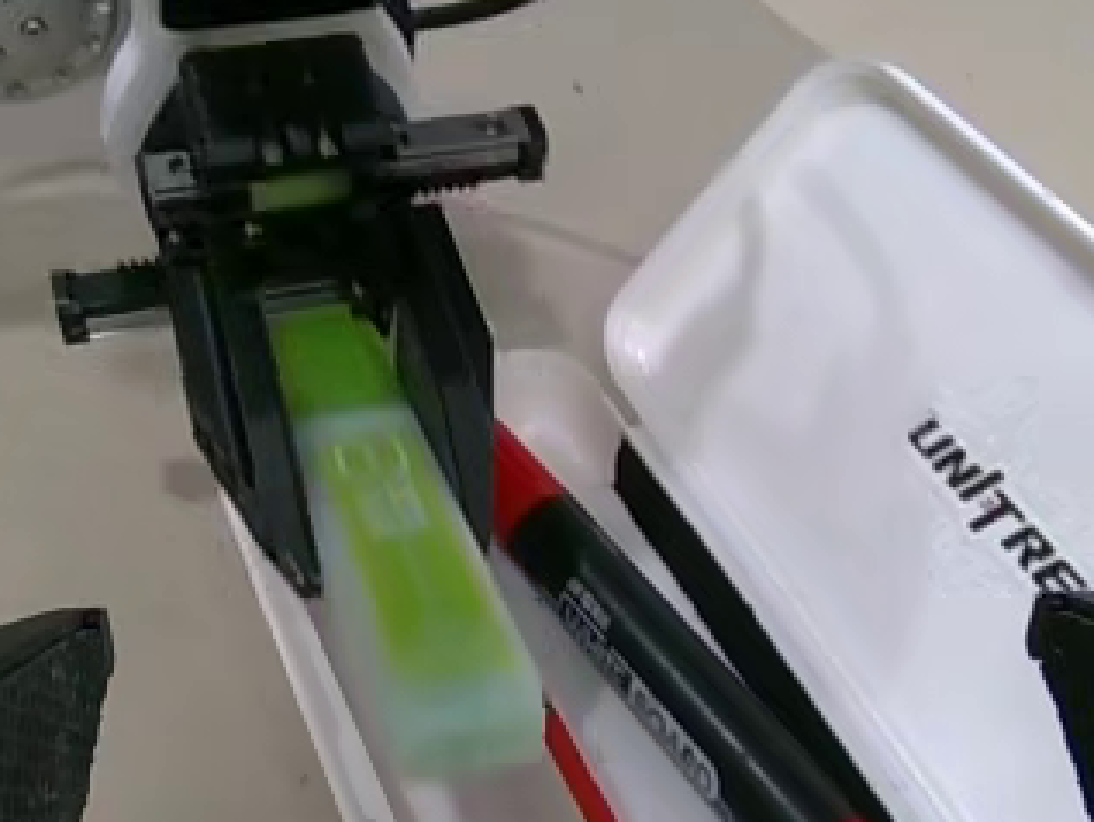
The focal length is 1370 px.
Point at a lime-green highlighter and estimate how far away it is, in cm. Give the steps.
Location: (436, 661)
Edges: (324, 577), (462, 513)
Size in the image = √((462 - 324)² + (577 - 513)²) = 152 px
True size ≈ 2.5 cm
Depth = focal length · true size / size in the image = 1370 · 2.5 / 152 = 22.5 cm
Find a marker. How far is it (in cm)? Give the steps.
Location: (757, 782)
Edges: (626, 697), (697, 637)
Size in the image = √((697 - 626)² + (697 - 637)²) = 93 px
True size ≈ 1.8 cm
Depth = focal length · true size / size in the image = 1370 · 1.8 / 93 = 26.5 cm
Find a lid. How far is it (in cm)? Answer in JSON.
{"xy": [926, 405], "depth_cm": 26.4}
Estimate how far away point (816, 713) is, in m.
0.261
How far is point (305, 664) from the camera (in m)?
0.262
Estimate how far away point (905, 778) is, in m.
0.258
